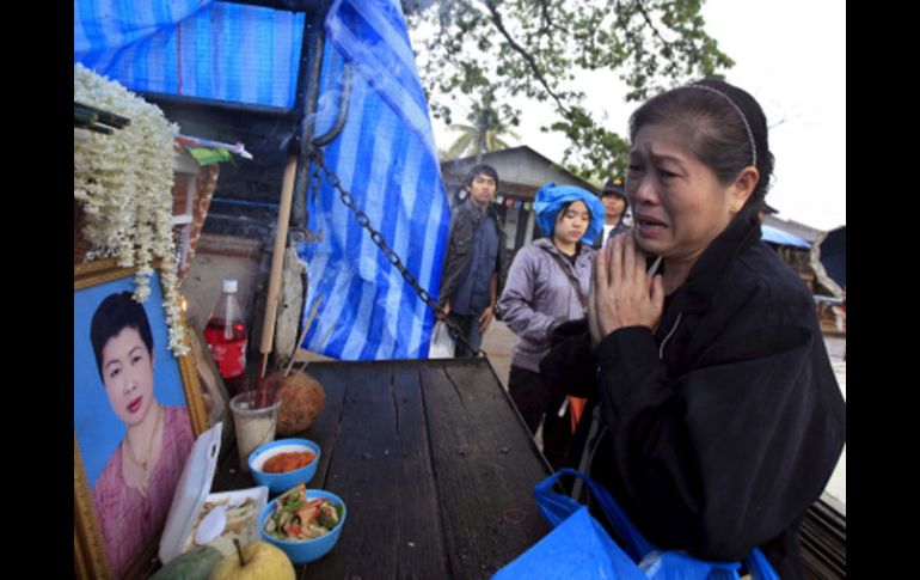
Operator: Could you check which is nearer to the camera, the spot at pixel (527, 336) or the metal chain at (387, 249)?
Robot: The metal chain at (387, 249).
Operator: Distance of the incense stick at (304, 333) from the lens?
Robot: 91.5 centimetres.
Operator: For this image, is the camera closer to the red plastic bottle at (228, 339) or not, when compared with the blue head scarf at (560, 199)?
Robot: Yep.
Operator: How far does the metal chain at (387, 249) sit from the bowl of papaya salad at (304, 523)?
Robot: 83.3 centimetres.
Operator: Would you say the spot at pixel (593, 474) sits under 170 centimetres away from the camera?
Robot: Yep.
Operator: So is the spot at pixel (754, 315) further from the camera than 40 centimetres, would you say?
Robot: Yep.
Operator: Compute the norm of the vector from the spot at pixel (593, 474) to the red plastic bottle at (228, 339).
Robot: 71.0 centimetres.
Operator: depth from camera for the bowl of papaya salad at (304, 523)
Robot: 71.4 centimetres.
